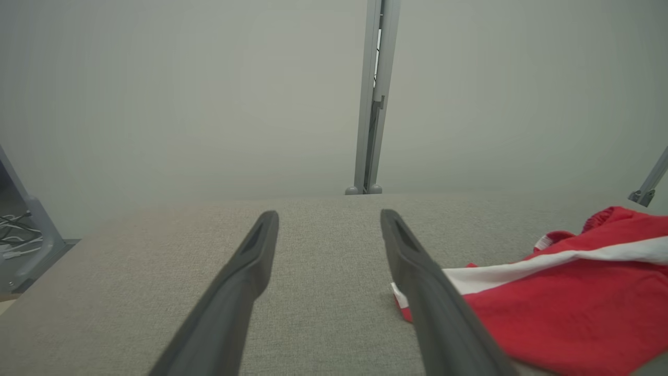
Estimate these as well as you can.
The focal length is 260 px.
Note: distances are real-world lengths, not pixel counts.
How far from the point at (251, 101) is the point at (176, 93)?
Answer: About 17.9 centimetres
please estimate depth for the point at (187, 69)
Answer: About 57.6 centimetres
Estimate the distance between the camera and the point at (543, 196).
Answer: About 50.6 centimetres
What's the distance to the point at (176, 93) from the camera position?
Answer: About 59.8 centimetres
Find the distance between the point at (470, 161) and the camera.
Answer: About 77.6 centimetres
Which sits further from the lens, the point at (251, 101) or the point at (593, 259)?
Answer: The point at (251, 101)
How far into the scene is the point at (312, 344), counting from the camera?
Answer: About 22.5 centimetres
